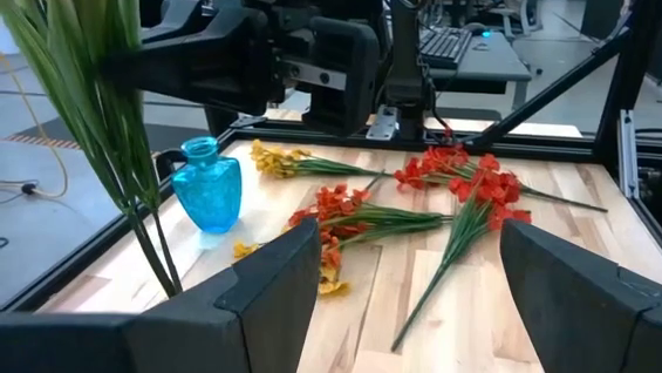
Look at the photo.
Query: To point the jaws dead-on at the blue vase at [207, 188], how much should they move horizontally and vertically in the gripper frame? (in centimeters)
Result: Move 23 centimeters to the left and 14 centimeters down.
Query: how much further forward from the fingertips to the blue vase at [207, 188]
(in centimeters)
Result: Around 35 centimeters forward.
